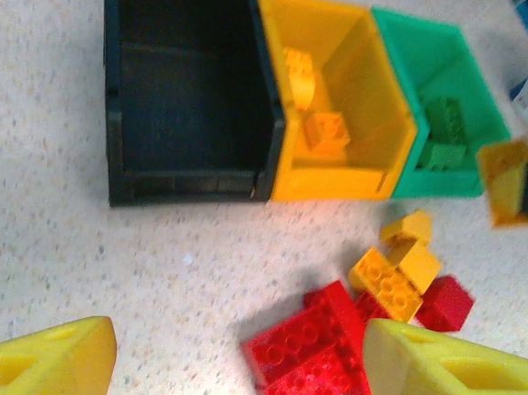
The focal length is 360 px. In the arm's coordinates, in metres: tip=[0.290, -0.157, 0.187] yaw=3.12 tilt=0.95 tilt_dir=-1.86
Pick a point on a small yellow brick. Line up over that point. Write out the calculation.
Small yellow brick: at (414, 261)
Going straight down, the gripper lands at: (150, 356)
Error right in the image ~ 0.211 m
Error up in the image ~ 0.079 m
Image right, in the arm's axes = (cos(yaw), sin(yaw)) = (cos(3.12), sin(3.12)) = (-1.000, 0.022)
Image up, in the arm's axes = (-sin(yaw), cos(yaw)) = (-0.022, -1.000)
Move = error right * image right + error up * image up = 0.211 * (-1.000, 0.022) + 0.079 * (-0.022, -1.000) = (-0.213, -0.074) m
Goal = tip + move = (0.290, -0.157) + (-0.213, -0.074) = (0.077, -0.231) m
Length of the move = sqrt((-0.213)**2 + (-0.074)**2) = 0.225 m
Lined up before the move (within 0.02 m)? 0.225 >= 0.02, so no
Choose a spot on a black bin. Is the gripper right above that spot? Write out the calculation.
Black bin: at (195, 119)
Going straight down, the gripper lands at: (150, 356)
Error right in the image ~ 0.019 m
Error up in the image ~ 0.196 m
Image right, in the arm's axes = (cos(yaw), sin(yaw)) = (cos(3.12), sin(3.12)) = (-1.000, 0.022)
Image up, in the arm's axes = (-sin(yaw), cos(yaw)) = (-0.022, -1.000)
Move = error right * image right + error up * image up = 0.019 * (-1.000, 0.022) + 0.196 * (-0.022, -1.000) = (-0.023, -0.196) m
Goal = tip + move = (0.290, -0.157) + (-0.023, -0.196) = (0.267, -0.353) m
Length of the move = sqrt((-0.023)**2 + (-0.196)**2) = 0.197 m
Lined up (within 0.02 m)? 0.197 >= 0.02, so no
